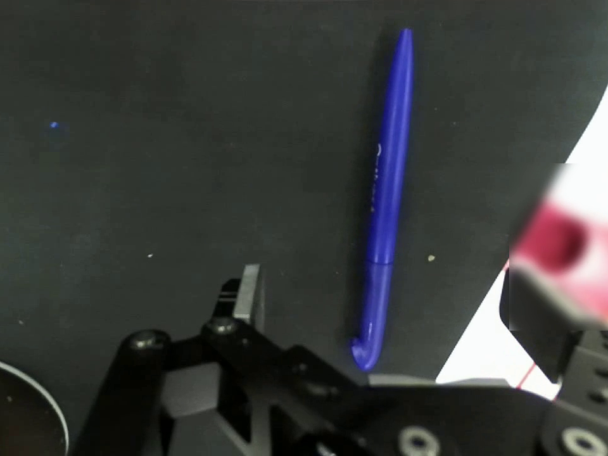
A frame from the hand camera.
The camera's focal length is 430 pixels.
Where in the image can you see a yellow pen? no yellow pen visible
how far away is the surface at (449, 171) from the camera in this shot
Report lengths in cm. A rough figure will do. 18
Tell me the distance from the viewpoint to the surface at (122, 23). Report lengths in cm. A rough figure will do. 15
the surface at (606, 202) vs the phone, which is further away not in the image
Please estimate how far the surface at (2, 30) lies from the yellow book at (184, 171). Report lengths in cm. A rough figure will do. not in frame
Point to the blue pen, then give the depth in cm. (382, 190), 17 centimeters
